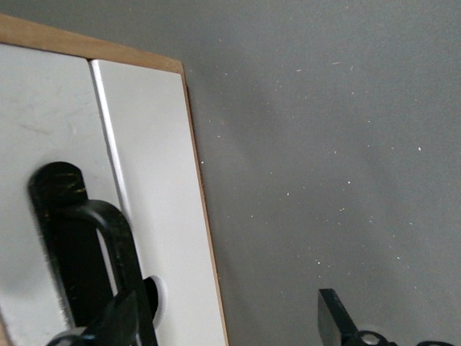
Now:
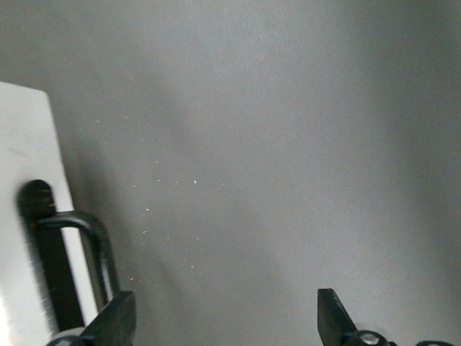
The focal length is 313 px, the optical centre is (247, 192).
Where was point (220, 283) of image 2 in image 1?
[431, 286]
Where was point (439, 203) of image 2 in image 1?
out of view
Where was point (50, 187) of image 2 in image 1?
moved
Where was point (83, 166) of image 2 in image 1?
[274, 130]
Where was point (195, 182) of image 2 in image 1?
[416, 152]
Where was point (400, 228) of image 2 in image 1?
out of view
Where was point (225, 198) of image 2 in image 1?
[459, 176]
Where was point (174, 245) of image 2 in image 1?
[374, 231]
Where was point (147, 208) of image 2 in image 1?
[346, 184]
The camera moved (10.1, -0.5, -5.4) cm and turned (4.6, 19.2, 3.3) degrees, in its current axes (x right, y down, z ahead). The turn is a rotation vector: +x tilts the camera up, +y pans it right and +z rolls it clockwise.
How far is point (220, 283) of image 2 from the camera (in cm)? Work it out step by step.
Same point in image 1: (431, 286)
Lens distortion: small
Without the rotation = (431, 286) rotated by (-4.6, -19.2, -3.3) degrees = (317, 294)
Parallax in x = 317 - 220 = 97 px
Pixels from centre = 317 - 247 = 70 px
Depth = (focal length · move right - pixels from centre · move ahead) / parallax = (313 · 10.1 - 70 · (-5.4)) / 97 = (3161.3 - (-378)) / 97 = 3539.3 / 97 = 36.5 cm
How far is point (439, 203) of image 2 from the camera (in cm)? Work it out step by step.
Same point in image 1: out of view, so can't triangulate
Depth ≈ 35.2 cm
